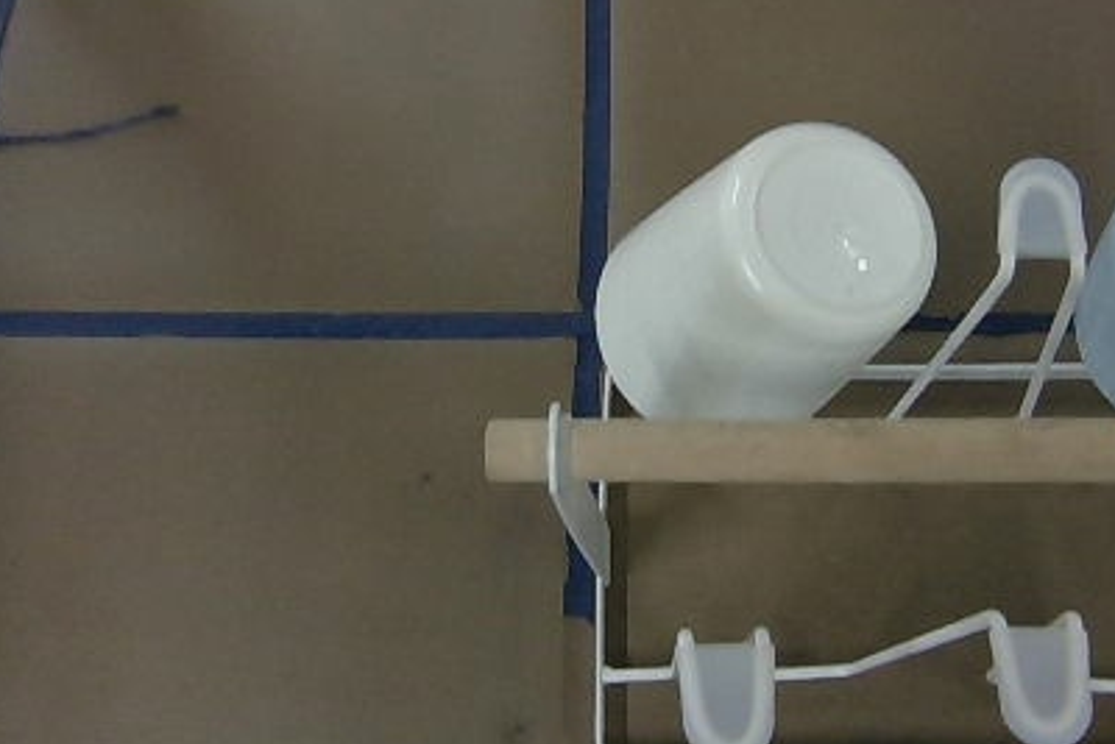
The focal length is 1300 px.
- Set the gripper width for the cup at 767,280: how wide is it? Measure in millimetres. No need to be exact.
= 62
